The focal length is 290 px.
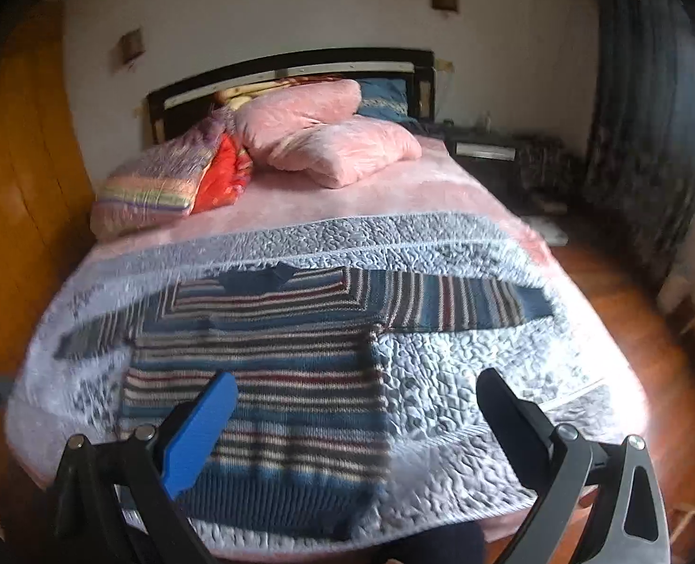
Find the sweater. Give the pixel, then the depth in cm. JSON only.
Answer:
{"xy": [271, 388], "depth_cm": 43.6}

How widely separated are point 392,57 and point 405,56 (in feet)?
0.266

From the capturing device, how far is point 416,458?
344mm

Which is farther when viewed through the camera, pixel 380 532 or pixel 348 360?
pixel 348 360

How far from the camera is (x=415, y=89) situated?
1528 mm

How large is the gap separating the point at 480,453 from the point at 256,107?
1.282 m

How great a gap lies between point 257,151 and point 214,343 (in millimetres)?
843

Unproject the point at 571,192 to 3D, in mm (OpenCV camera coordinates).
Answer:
(1858, -770, 1791)

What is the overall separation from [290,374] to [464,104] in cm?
203.0

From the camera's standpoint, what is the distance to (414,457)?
0.346 meters

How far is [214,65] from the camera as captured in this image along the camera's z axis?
1313mm

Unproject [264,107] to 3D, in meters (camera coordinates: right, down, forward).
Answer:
(-0.338, -0.703, 0.973)

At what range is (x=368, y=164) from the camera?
988mm

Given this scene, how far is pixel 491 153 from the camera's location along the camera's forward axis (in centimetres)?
153.8

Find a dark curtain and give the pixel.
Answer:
(648, 124)

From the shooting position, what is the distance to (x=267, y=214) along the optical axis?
2.928 ft

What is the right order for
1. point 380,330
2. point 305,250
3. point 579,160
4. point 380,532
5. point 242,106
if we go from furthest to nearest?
point 579,160 > point 242,106 > point 305,250 > point 380,330 > point 380,532

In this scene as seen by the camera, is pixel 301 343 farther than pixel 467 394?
Yes

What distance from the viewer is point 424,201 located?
898mm
